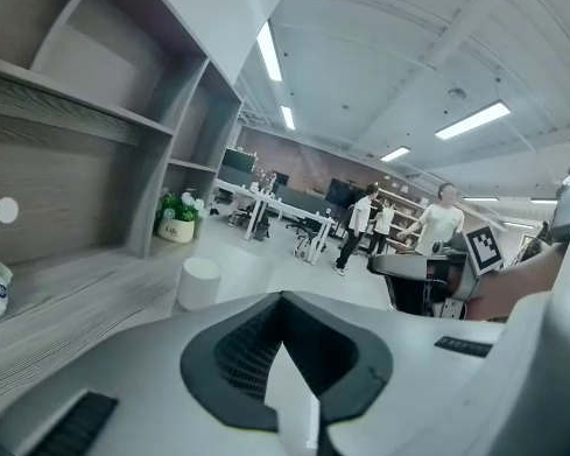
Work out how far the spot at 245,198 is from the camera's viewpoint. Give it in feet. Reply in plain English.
About 11.0 feet.
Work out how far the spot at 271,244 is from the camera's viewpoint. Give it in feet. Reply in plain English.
About 10.2 feet.
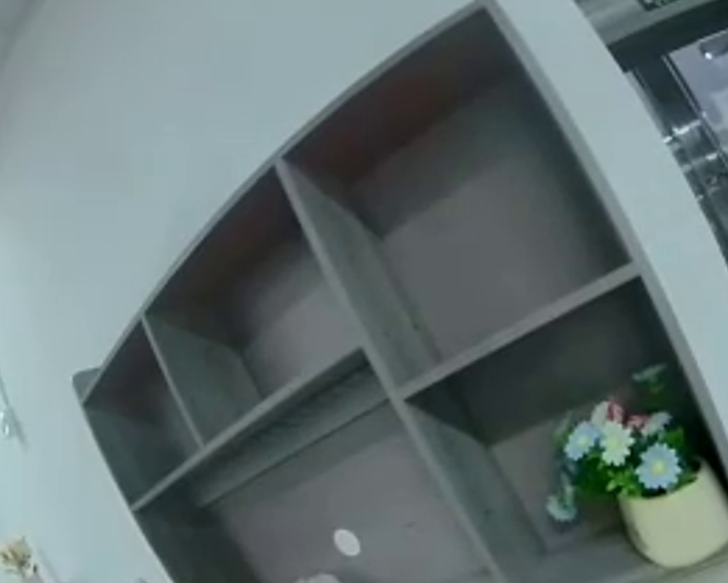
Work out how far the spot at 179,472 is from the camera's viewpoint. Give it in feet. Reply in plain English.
About 2.0 feet.
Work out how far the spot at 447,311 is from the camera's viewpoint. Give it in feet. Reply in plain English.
About 1.7 feet.
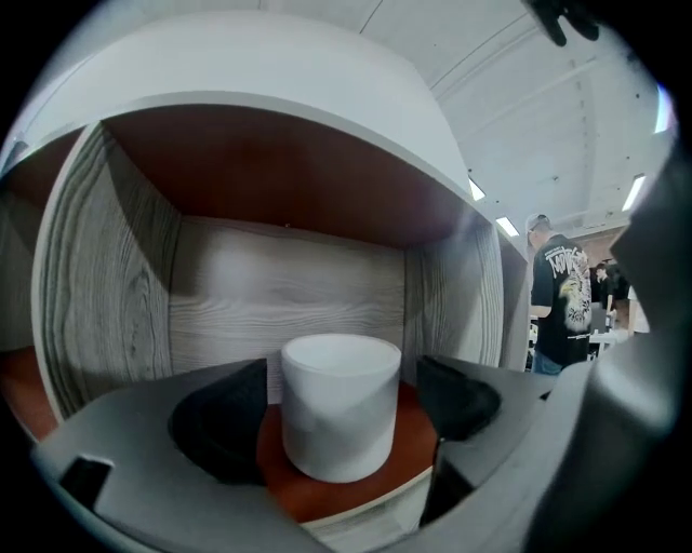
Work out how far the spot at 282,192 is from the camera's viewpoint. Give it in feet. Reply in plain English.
About 0.4 feet.
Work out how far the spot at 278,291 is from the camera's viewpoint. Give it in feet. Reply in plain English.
About 0.6 feet.
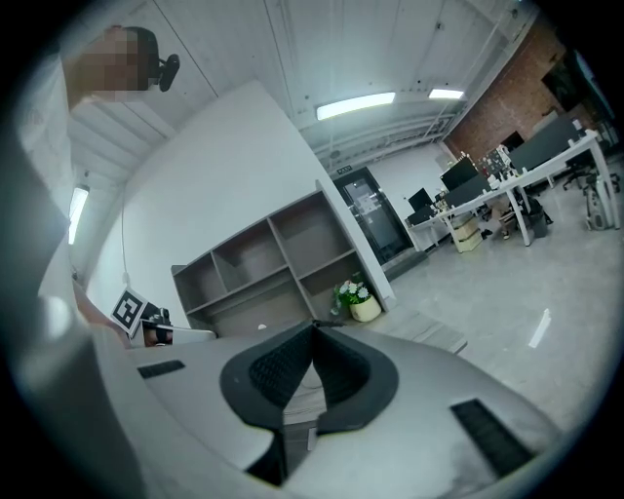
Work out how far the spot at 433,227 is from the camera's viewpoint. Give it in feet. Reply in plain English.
About 10.0 feet.
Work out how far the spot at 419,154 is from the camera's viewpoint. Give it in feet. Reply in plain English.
About 11.0 feet.
